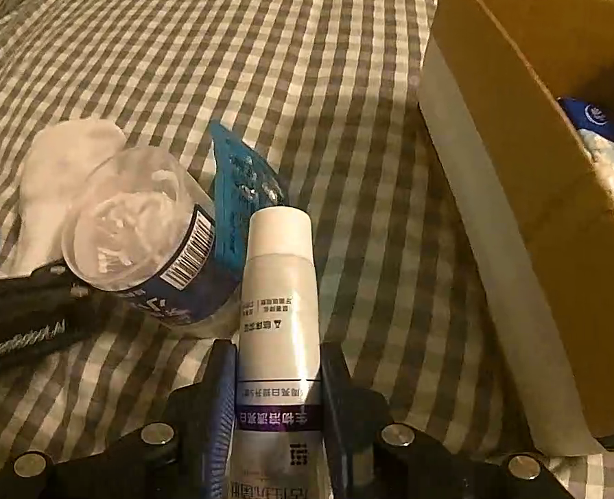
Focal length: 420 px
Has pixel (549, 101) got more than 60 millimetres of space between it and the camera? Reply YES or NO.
YES
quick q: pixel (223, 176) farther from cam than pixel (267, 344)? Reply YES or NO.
YES
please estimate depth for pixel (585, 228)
109 millimetres
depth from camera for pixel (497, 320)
168 millimetres
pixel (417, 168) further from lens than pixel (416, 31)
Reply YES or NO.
NO
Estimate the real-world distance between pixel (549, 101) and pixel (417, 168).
121 millimetres
